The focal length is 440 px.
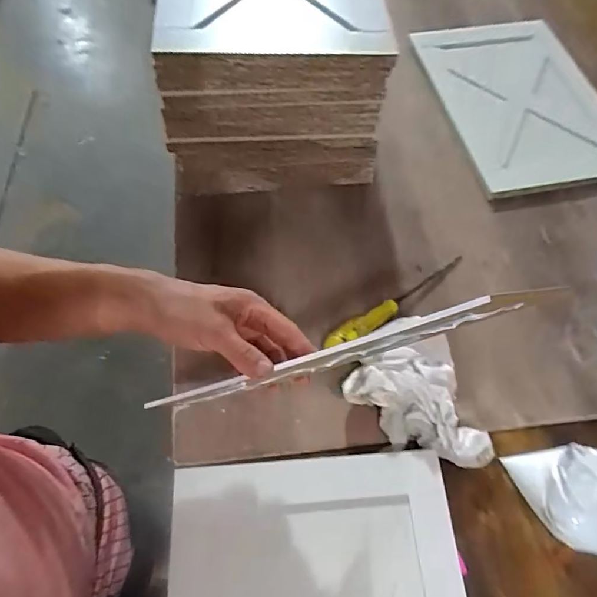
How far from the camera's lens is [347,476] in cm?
45.4

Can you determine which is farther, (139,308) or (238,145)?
(238,145)

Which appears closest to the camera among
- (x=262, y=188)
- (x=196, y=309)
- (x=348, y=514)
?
(x=196, y=309)

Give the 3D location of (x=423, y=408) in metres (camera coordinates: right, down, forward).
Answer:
(0.144, 0.129, 0.491)

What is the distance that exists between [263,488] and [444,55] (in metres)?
0.931

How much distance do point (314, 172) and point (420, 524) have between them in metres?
0.512

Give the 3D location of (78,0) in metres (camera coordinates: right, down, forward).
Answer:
(-1.022, -1.366, 2.366)

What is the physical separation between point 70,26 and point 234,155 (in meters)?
2.236

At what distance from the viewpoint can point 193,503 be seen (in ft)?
1.447

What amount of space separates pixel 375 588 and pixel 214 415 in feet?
0.865

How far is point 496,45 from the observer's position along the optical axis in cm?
98.7

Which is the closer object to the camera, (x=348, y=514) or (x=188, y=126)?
(x=348, y=514)

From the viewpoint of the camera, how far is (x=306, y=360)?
355 mm

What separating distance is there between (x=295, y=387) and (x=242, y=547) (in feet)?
0.614

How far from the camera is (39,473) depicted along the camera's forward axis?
1.383ft

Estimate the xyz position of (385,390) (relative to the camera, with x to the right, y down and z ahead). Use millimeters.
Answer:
(97, 103, 478)

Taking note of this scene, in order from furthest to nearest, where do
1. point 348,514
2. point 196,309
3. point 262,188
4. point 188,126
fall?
point 262,188 → point 188,126 → point 348,514 → point 196,309

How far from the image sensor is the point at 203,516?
0.436 meters

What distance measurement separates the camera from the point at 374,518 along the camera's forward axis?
1.434 feet

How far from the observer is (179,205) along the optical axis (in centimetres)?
70.3

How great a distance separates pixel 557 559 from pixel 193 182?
0.663 meters

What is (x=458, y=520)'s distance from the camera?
0.466 metres

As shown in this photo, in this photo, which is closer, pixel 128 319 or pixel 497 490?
pixel 128 319
